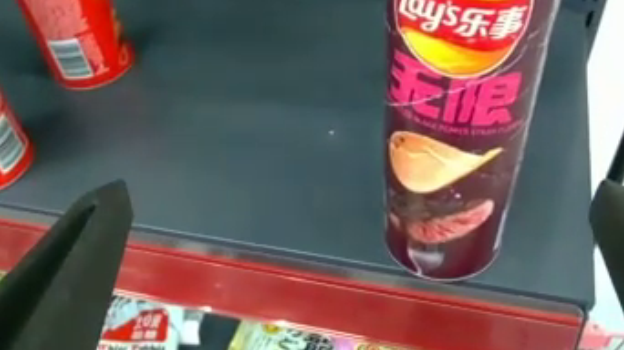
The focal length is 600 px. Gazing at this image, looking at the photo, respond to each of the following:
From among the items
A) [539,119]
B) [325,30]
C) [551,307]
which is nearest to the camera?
[551,307]

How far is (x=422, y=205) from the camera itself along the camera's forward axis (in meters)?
0.28

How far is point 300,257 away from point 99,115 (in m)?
0.21

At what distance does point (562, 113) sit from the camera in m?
0.41

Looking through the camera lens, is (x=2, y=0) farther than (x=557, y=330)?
Yes

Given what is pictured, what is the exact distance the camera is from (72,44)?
0.45 m

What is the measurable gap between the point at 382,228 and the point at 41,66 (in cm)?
34.2

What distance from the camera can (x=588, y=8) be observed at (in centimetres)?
50.0

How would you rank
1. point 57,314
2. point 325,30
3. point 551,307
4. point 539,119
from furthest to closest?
1. point 325,30
2. point 539,119
3. point 551,307
4. point 57,314

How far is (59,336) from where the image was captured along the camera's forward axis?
87 mm

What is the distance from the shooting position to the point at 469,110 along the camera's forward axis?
23.0 centimetres

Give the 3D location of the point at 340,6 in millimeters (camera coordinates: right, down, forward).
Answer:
(25, -147, 544)

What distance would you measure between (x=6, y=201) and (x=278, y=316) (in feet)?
0.66

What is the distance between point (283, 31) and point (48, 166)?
0.724 ft

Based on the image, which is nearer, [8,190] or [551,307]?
[551,307]

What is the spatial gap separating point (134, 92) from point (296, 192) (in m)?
0.18

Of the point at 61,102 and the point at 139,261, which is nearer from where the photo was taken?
the point at 139,261

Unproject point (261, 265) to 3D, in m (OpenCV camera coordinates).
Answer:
(-0.029, 0.053, 0.346)

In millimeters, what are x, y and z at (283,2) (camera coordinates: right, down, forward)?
(-25, -153, 557)

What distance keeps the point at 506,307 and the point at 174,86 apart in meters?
0.30

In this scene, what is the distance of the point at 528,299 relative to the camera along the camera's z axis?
1.011 ft

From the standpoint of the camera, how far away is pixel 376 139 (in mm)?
409

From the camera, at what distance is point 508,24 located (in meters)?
0.20
